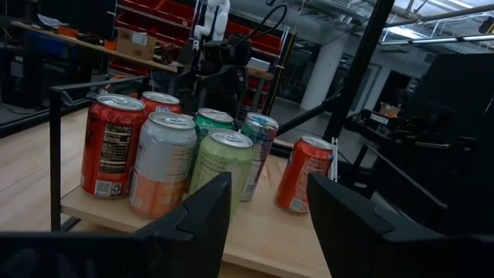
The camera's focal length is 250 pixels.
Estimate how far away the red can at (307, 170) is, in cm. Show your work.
True span ≈ 12.8 cm
Endpoints: (291, 212), (319, 139)
Span in the image = √((319 - 291)² + (212 - 139)²) = 78 px
Distance from the camera = focal length · true span / span in the image = 250 · 12.8 / 78 = 41.0 cm
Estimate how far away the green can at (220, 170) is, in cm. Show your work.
True span ≈ 6.1 cm
Endpoints: (196, 163), (246, 178)
Span in the image = √((246 - 196)² + (178 - 163)²) = 52 px
Distance from the camera = focal length · true span / span in the image = 250 · 6.1 / 52 = 29.3 cm
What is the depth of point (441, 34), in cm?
402.7
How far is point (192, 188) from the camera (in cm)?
29.4
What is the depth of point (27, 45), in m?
2.59
